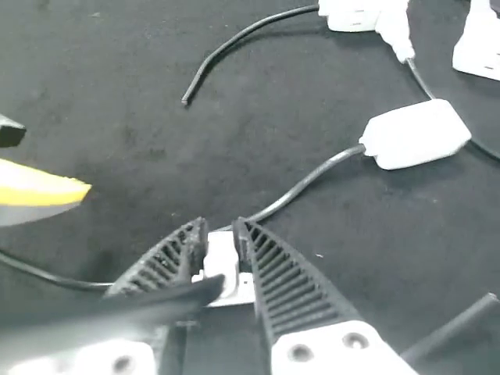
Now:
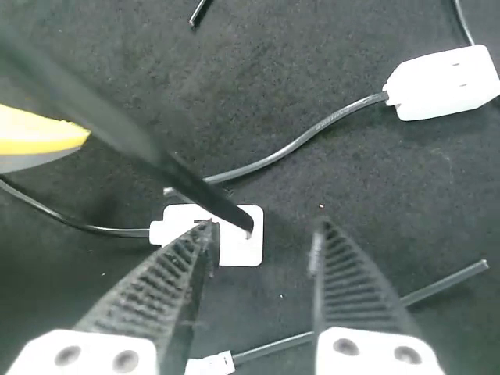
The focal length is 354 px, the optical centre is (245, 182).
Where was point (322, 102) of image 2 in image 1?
[305, 160]
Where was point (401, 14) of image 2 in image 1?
[367, 82]
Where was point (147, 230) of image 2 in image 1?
hidden
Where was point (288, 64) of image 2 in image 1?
[271, 130]
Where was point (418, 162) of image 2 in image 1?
[406, 207]
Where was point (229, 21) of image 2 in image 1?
[217, 99]
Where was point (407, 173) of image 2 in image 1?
[397, 218]
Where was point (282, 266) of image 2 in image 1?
hidden
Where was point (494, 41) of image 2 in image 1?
[456, 96]
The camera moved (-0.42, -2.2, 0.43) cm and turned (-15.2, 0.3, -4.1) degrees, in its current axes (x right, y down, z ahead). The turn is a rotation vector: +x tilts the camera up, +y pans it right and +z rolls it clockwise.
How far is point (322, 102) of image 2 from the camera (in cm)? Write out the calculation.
In image 1: (305, 160)
Lens distortion: small
Corrected for the turn = (305, 160) rotated by (15.2, -0.3, 4.1) degrees = (311, 67)
Shift in y = 67 - 102 = -35 px
Pixels from centre = 67 - 182 = -115 px
Depth = (focal length * move down - pixels from centre * move ahead) / shift = (354 * (-2.2) - (-115) * 0.43) / (-35) = (-778.8 - (-49.45)) / (-35) = -729.35 / (-35) = 20.8 cm
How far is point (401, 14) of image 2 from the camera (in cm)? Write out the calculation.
In image 1: (367, 82)
Lens distortion: small
Corrected for the turn = (367, 82) rotated by (15.2, -0.3, 4.1) degrees = (390, -19)
Shift in y = -19 - 14 = -33 px
Pixels from centre = -19 - 182 = -201 px
Depth = (focal length * move down - pixels from centre * move ahead) / shift = (354 * (-2.2) - (-201) * 0.43) / (-33) = (-778.8 - (-86.43)) / (-33) = -692.37 / (-33) = 21.0 cm
